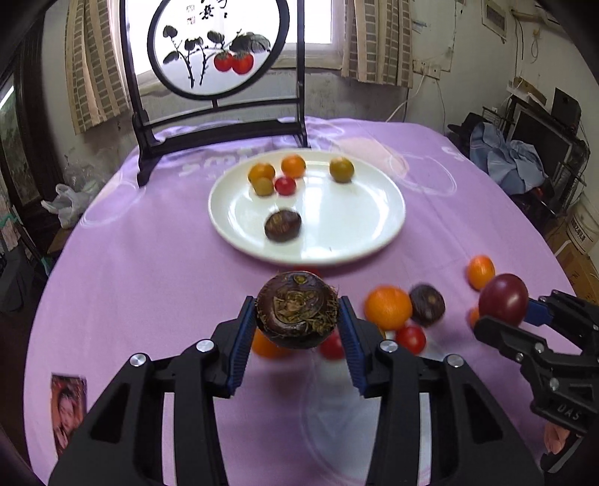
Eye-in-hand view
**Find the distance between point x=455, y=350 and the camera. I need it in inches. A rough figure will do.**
7 inches

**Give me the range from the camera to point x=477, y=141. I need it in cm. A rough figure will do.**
78 centimetres

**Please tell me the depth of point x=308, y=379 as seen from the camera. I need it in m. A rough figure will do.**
0.17 metres

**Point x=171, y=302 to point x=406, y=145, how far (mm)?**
543 millimetres

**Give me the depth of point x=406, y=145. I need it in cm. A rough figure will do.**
45 centimetres

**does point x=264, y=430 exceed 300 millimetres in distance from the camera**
no

